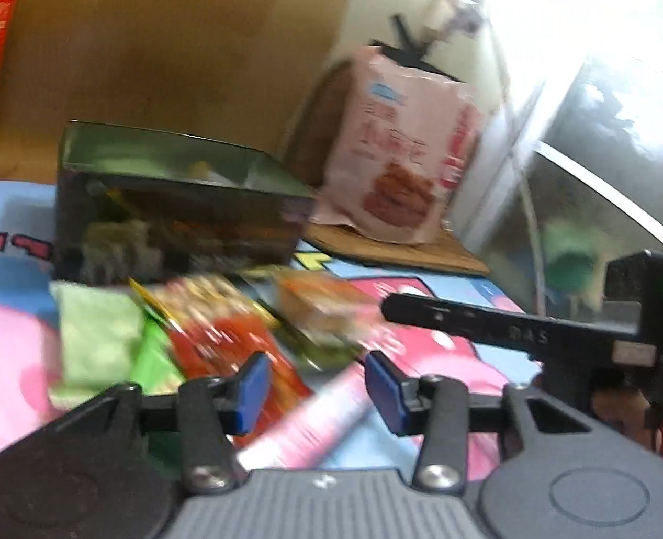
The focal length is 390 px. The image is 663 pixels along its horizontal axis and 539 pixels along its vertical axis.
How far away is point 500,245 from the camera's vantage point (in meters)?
0.538

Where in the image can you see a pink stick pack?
[308, 423]

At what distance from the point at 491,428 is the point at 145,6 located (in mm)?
515

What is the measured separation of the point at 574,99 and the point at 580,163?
97 mm

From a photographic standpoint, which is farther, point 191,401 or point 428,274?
point 428,274

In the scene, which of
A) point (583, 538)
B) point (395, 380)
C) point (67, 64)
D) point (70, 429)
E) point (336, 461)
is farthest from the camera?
point (67, 64)

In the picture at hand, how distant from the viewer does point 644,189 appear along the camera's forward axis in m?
0.348

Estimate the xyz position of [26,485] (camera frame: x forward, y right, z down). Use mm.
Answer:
(43, -52, 37)

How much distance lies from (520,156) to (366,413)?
45.8cm

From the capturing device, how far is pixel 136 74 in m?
0.403

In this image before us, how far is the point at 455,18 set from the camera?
0.424 m

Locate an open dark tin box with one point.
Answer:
(178, 202)

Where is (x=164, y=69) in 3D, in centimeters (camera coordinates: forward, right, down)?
(40.6, -20.7, -25.0)

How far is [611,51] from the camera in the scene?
0.375 meters

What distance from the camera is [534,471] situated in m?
0.056

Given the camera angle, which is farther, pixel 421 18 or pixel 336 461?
pixel 421 18

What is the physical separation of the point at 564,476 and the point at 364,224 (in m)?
0.400

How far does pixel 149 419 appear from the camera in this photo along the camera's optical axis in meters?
0.085

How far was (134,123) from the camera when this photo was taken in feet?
1.424
